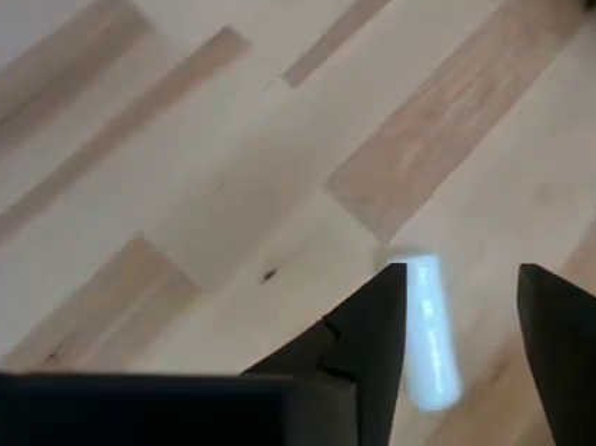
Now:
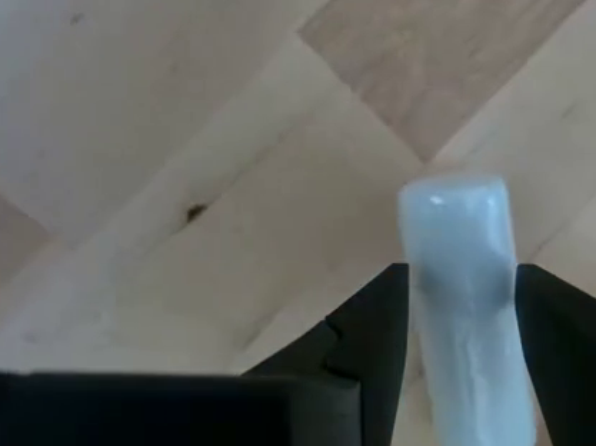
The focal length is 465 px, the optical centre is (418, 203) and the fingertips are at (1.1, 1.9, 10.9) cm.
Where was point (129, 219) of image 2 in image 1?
[236, 279]
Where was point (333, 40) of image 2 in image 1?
[338, 188]
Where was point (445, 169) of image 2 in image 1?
[397, 247]
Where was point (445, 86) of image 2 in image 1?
[394, 207]
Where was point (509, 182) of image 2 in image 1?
[436, 253]
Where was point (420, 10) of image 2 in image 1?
[381, 171]
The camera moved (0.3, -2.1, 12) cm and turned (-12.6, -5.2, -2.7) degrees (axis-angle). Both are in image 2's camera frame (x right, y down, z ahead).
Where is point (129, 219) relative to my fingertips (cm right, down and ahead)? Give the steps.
Match in image 1: (236, 279)
Lens distortion: small
Corrected for the turn = (236, 279) rotated by (12.6, 5.2, 2.7) degrees = (284, 168)
Parallax in x = 284 − 129 = 155 px
Pixels from centre = 284 − 418 = -134 px
Depth = (focal length × move right − pixels from centre × move ahead) ÷ parallax = (465 × 0.3 − (-134) × 12) ÷ 155 = (139.5 − (-1608)) ÷ 155 = 1747.5 ÷ 155 = 11.3 cm
Right of the camera = (x − centre x) × depth ÷ focal length = (129 − 418) × 11.3 ÷ 465 = -7.0 cm
Down from the camera = (y − centre y) × depth ÷ focal length = (219 − 203) × 11.3 ÷ 465 = 0.4 cm
Offset = (right, down, depth) − fingertips = (-7.0, 0.4, 11.3) − (1.1, 1.9, 10.9) = (-8.1, -1.5, 0.4) cm
Between the fingers? no
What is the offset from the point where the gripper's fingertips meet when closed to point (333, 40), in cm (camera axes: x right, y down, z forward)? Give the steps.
Match in image 1: (338, 188)
Lens distortion: small
Corrected for the turn = (338, 188) rotated by (12.6, 5.2, 2.7) degrees = (382, 81)
Parallax in x = 382 − 333 = 49 px
Pixels from centre = 382 − 418 = -36 px
Depth = (focal length × move right − pixels from centre × move ahead) ÷ parallax = (465 × 0.3 − (-36) × 12) ÷ 49 = (139.5 − (-432)) ÷ 49 = 571.5 ÷ 49 = 11.7 cm
Right of the camera = (x − centre x) × depth ÷ focal length = (333 − 418) × 11.7 ÷ 465 = -2.1 cm
Down from the camera = (y − centre y) × depth ÷ focal length = (40 − 203) × 11.7 ÷ 465 = -4.1 cm
Offset = (right, down, depth) − fingertips = (-2.1, -4.1, 11.7) − (1.1, 1.9, 10.9) = (-3.2, -6.0, 0.8) cm
Between the fingers? no
